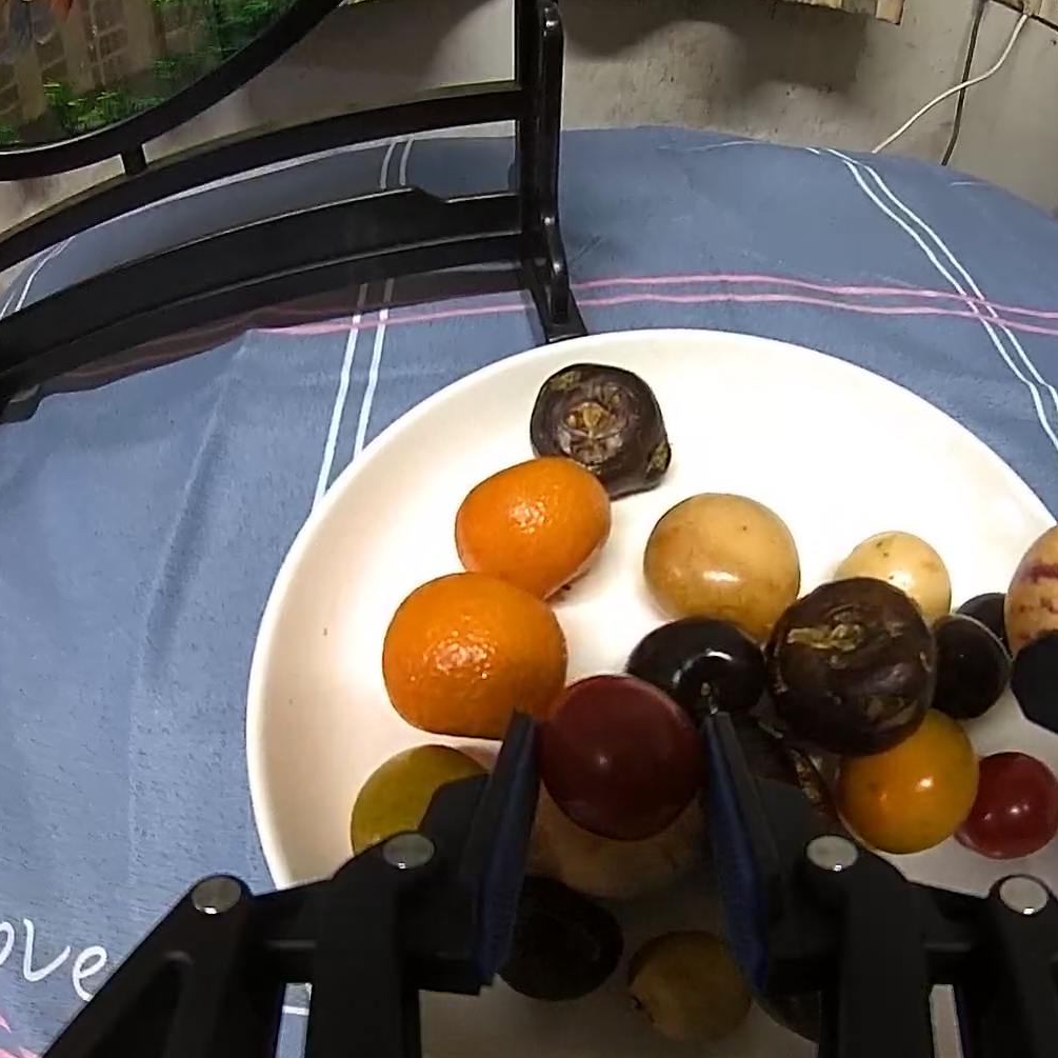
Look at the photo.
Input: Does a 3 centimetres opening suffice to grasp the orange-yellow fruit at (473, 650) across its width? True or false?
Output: false
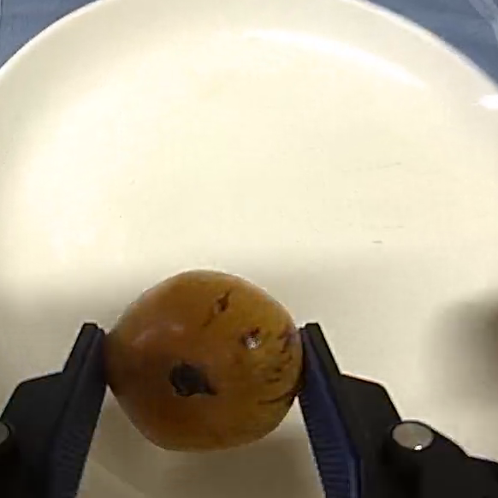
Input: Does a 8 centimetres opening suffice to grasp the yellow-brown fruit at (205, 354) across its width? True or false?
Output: true
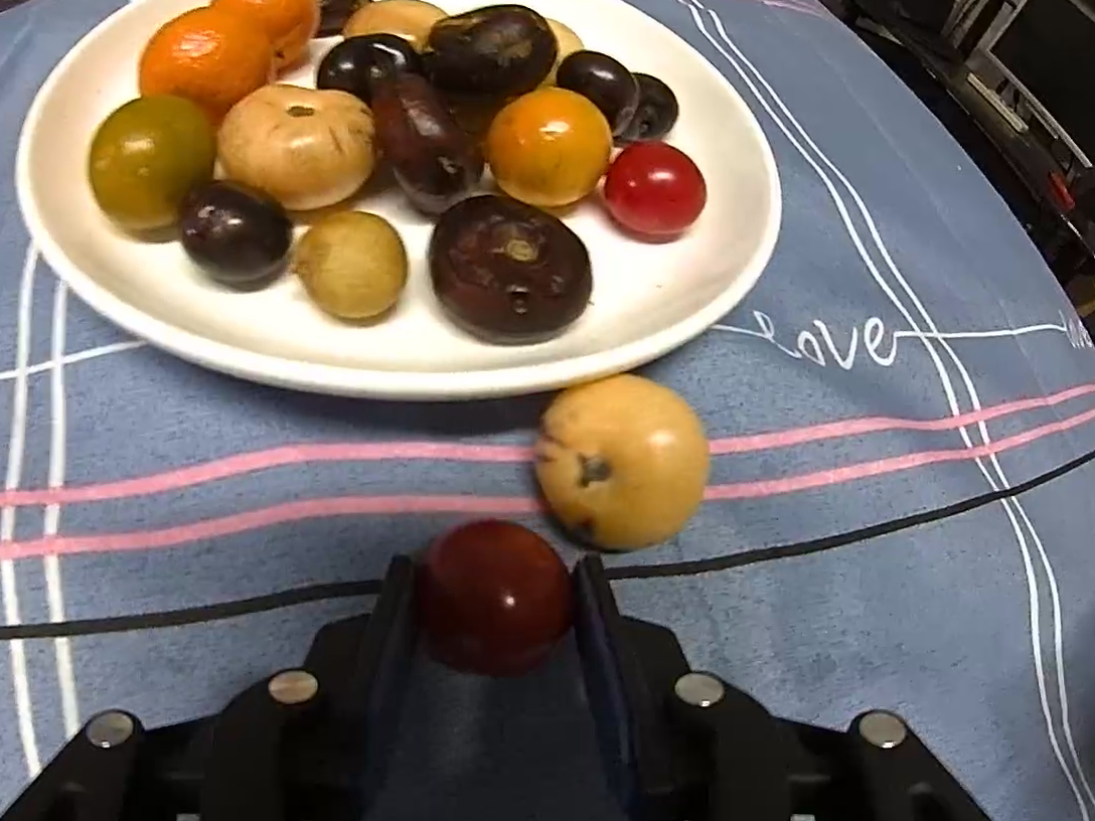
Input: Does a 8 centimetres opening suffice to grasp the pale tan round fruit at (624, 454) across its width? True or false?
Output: true
